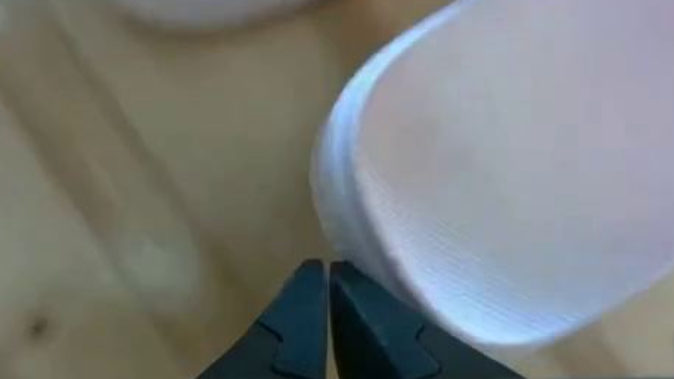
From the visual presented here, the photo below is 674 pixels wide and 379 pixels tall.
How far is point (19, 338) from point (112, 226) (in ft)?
0.115

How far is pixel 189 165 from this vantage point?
0.125 metres

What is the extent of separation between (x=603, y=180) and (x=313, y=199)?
0.079m

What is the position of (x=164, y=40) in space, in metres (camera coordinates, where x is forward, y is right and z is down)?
(0.129, -0.047, -0.041)

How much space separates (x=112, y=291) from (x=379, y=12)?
0.107 metres

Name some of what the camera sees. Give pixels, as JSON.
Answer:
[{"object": "pink slide", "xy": [561, 173]}]

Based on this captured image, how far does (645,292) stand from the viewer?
146 millimetres

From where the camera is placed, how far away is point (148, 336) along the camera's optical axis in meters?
0.117

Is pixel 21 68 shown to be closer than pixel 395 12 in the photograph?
Yes

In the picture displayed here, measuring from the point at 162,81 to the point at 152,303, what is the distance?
2.31 inches

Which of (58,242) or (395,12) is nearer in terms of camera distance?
(58,242)

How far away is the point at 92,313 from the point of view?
115 millimetres

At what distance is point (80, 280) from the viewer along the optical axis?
11.5cm

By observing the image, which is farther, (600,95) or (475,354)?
(600,95)

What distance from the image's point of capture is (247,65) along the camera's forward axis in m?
0.132

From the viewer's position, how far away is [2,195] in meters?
0.114

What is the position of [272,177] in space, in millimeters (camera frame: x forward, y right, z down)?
(129, -18, -3)

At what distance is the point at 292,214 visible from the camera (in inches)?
5.06
